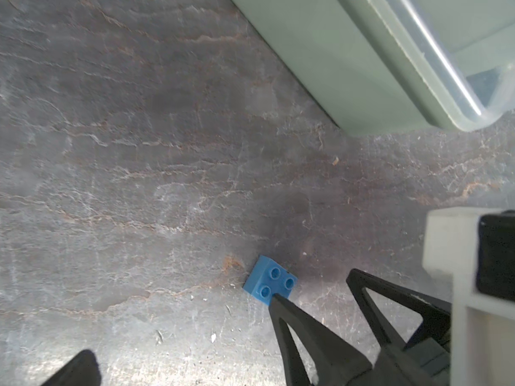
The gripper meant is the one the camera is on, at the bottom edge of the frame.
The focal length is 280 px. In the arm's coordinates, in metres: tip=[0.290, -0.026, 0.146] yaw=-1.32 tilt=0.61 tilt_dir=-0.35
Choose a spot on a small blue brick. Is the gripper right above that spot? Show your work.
Small blue brick: pixel (269, 281)
Where the gripper would land: (169, 281)
Offset right in the picture ≈ 0.078 m
Offset up in the picture ≈ -0.002 m
Picture right, in the arm's axes = (cos(yaw), sin(yaw)) = (cos(-1.32), sin(-1.32)) = (0.248, -0.969)
Picture up, in the arm's axes = (-sin(yaw), cos(yaw)) = (0.969, 0.248)
Move = offset right · picture right + offset up · picture up = 0.078 · (0.248, -0.969) + (-0.002) · (0.969, 0.248) = (0.017, -0.076) m
New position = tip + move = (0.290, -0.026) + (0.017, -0.076) = (0.307, -0.102) m
Distance to move = √(0.017² + (-0.076)²) = 0.078 m
Lined up (within 0.02 m)? 0.078 ≥ 0.02, so no
